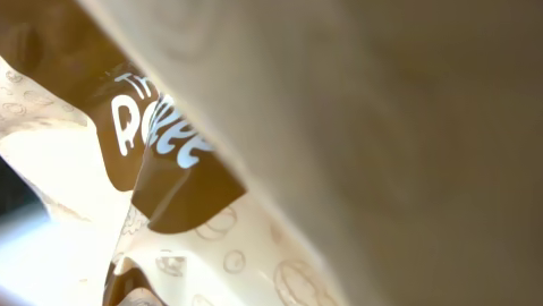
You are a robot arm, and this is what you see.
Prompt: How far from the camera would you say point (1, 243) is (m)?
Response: 0.81

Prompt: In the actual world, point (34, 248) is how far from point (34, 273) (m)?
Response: 0.13

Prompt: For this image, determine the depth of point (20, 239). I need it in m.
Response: 0.79

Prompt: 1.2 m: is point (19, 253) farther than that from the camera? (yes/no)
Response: no

